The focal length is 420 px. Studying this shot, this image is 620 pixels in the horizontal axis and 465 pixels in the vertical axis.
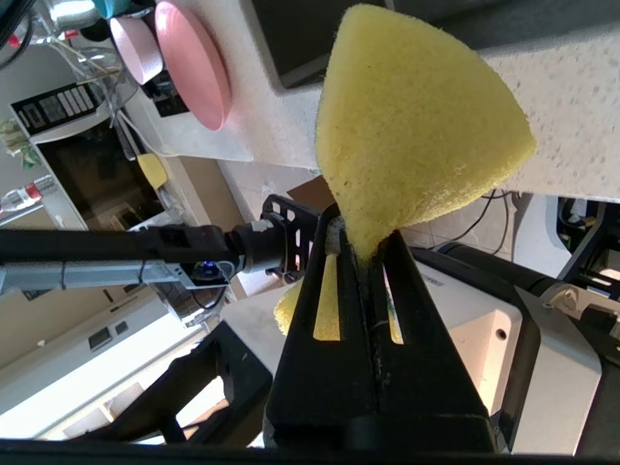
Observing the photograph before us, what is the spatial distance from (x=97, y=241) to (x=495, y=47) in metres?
0.50

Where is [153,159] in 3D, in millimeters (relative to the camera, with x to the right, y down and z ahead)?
(-524, -246, 1394)

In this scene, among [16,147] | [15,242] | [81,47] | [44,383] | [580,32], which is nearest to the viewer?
[580,32]

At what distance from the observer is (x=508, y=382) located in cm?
42.8

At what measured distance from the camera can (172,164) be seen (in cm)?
134.8

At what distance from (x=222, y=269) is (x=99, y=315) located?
3523mm

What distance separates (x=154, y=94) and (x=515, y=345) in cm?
94.4

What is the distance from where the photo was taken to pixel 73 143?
137.3cm

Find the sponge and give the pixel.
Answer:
(411, 122)

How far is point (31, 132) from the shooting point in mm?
1271

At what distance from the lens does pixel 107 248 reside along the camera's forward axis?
549mm

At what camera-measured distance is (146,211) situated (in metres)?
1.56

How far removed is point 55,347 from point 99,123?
2.83 meters

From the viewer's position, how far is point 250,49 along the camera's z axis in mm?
544

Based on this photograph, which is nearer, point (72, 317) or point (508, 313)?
point (508, 313)

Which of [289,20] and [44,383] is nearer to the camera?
[289,20]

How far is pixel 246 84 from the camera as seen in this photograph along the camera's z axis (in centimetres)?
59.8

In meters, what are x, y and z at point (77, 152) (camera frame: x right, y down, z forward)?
(-0.774, -0.265, 1.384)
